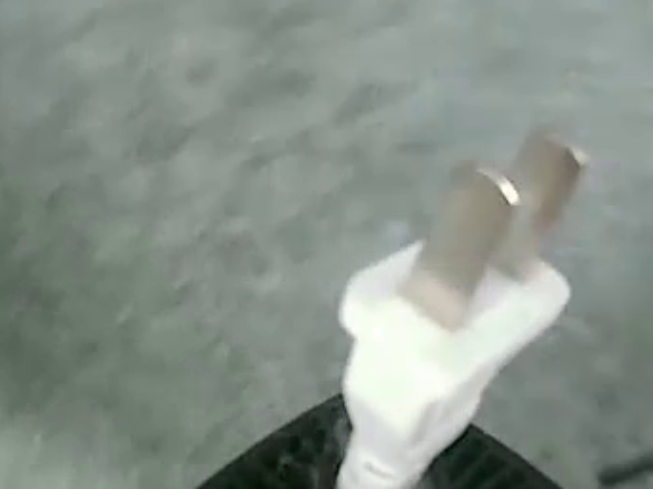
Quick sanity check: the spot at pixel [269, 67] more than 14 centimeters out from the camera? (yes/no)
Yes.
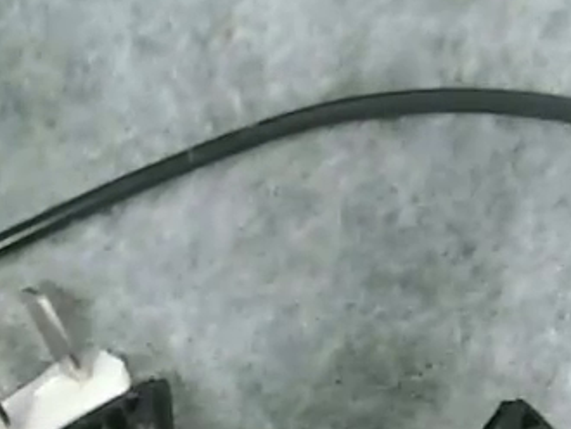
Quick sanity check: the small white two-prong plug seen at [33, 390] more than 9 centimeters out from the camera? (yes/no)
Yes.
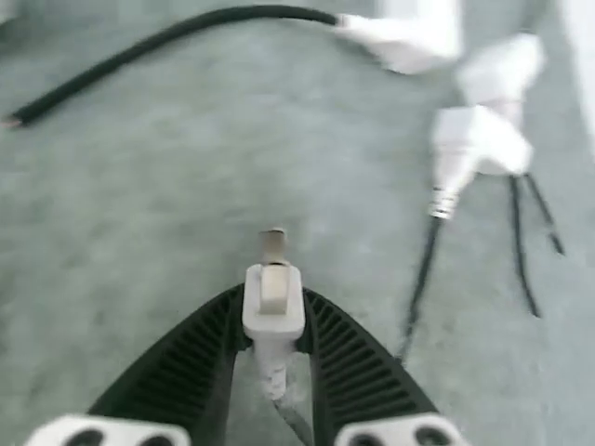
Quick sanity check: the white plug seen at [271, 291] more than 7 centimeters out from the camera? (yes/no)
Yes.
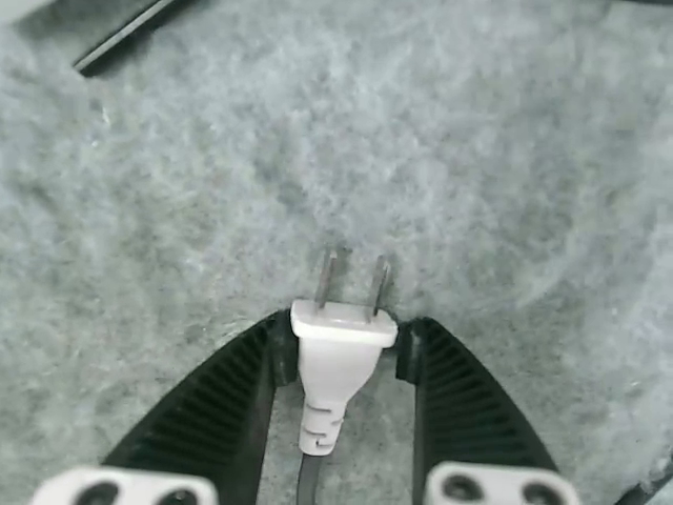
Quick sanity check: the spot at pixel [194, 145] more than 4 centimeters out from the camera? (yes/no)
Yes.
